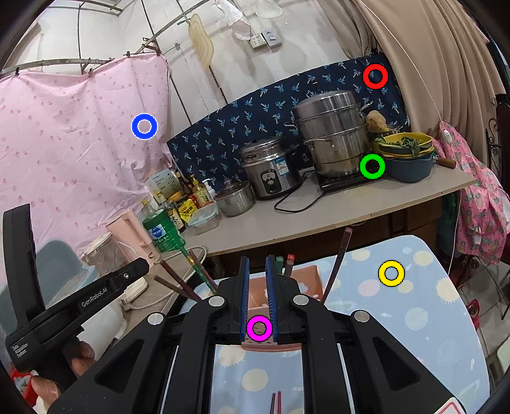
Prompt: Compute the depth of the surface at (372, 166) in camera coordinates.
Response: The surface at (372, 166) appears at a camera distance of 682 millimeters.

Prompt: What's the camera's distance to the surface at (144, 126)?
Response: The camera is separated from the surface at (144, 126) by 918 millimeters.

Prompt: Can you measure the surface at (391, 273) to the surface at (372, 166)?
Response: The vector from the surface at (391, 273) to the surface at (372, 166) has a length of 503 millimeters.

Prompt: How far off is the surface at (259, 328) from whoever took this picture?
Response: The camera is separated from the surface at (259, 328) by 274 millimeters.

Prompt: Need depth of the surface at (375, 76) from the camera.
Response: The photo places the surface at (375, 76) at a depth of 683 millimeters.

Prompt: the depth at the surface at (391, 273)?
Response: From the viewpoint of this photo, the surface at (391, 273) is 336 millimeters away.

